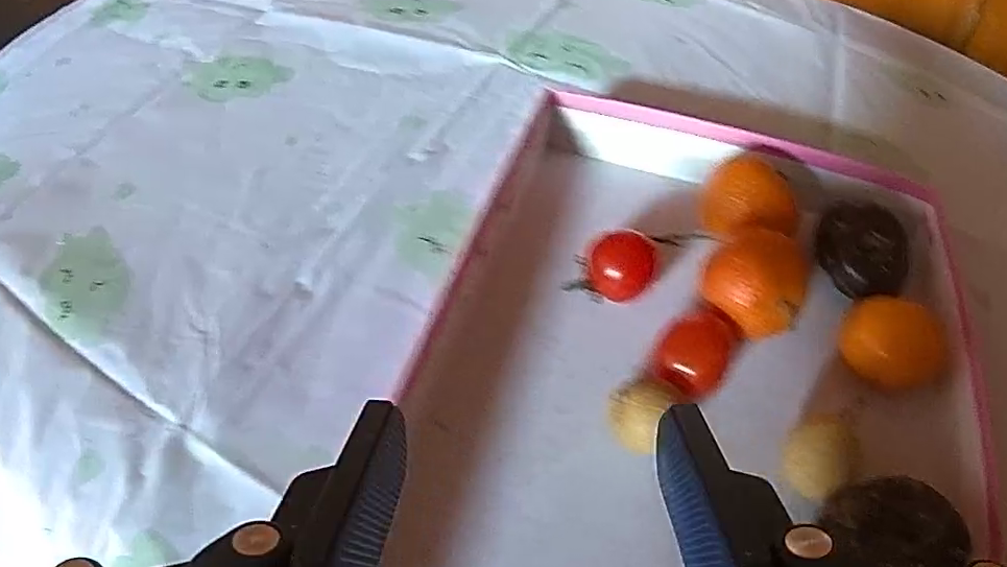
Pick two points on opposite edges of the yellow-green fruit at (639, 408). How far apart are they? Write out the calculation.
Real span ≈ 2.1 cm
Opposite edges: (620, 442), (657, 380)
Span in pixels = √((657 - 620)² + (442 - 380)²) = 72 px
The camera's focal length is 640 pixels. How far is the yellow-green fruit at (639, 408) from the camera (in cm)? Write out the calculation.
Distance = focal length · real span / span in pixels = 640 · 2.1 / 72 = 18.7 cm
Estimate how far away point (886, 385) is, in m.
0.197
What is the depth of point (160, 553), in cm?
15.5
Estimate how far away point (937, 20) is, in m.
0.436
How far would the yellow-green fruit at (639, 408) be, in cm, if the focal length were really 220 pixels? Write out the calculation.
Distance = focal length · real span / span in pixels = 220 · 2.1 / 72 = 6.4 cm
